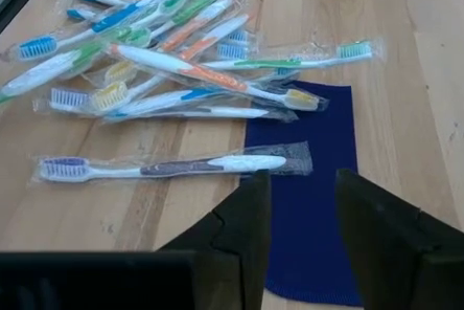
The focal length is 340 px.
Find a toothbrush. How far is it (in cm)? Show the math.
Position in the image: (64, 169)
Endpoints: (39, 170), (279, 167)
Apparent span = sqrt((279 - 39)^2 + (170 - 167)^2) = 240 px
True span: about 17.2 cm
Depth = focal length * true span / apparent span = 340 * 17.2 / 240 = 24.4 cm
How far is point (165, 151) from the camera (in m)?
0.266
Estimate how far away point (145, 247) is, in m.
0.224
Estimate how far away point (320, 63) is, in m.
0.323
